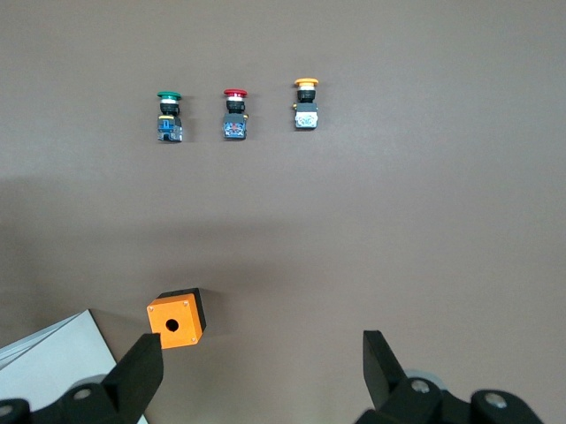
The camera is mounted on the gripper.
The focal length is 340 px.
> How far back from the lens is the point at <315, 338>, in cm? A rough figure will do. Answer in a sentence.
Measured from the camera, the point at <315, 338> is 63 centimetres away.
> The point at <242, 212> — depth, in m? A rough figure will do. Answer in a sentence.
The distance from the camera to the point at <242, 212> is 0.60 metres.
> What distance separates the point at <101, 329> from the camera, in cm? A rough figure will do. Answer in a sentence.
The z-distance from the camera to the point at <101, 329> is 64 centimetres.
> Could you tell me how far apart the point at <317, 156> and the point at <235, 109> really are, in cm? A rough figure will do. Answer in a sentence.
The distance separating the point at <317, 156> and the point at <235, 109> is roughly 16 centimetres.
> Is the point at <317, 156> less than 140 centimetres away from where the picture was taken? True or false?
true
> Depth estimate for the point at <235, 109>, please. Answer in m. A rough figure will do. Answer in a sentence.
The range from the camera to the point at <235, 109> is 0.56 metres.
